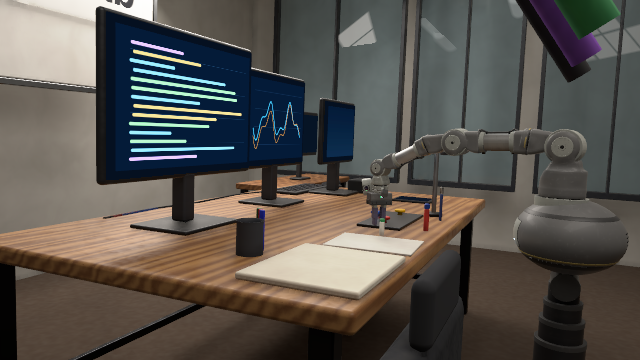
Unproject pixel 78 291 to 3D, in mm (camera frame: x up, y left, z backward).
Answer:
(-790, 1712, -3645)

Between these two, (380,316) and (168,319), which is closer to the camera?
(168,319)

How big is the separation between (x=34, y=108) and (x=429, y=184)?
3.711 m

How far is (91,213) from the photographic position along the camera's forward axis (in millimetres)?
4436

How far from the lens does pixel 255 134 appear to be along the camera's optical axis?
2620 mm

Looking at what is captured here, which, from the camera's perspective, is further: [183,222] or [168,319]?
[168,319]

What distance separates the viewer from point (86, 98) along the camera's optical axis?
4304mm

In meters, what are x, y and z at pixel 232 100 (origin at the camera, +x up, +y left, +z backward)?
(0.359, 0.396, -2.326)

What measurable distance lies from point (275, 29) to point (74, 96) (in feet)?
8.610

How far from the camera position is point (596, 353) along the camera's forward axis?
9.516 feet

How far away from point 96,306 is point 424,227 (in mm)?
2315

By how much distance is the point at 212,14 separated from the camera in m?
5.772

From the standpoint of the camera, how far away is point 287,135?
2937mm

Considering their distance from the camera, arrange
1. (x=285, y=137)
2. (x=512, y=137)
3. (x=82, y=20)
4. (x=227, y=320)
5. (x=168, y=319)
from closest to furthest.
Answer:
1. (x=512, y=137)
2. (x=168, y=319)
3. (x=285, y=137)
4. (x=227, y=320)
5. (x=82, y=20)

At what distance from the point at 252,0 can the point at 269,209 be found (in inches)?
180.31

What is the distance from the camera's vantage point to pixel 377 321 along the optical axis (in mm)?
3273

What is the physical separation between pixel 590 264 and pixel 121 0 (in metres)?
3.729

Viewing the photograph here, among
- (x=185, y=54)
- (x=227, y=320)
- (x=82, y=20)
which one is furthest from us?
(x=82, y=20)

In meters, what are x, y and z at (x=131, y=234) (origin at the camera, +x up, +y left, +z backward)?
(-0.204, 0.704, -1.921)

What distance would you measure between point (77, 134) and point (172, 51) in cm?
272.4

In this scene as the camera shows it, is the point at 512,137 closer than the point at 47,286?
Yes

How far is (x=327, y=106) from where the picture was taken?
318.9 centimetres

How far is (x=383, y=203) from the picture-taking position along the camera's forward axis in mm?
2086
